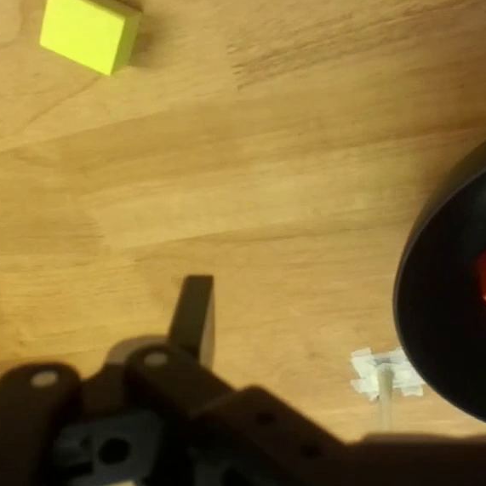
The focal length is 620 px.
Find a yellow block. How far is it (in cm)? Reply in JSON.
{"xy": [88, 31], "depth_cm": 27.1}
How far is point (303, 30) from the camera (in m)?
0.282
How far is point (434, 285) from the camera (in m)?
0.317
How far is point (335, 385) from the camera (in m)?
0.409
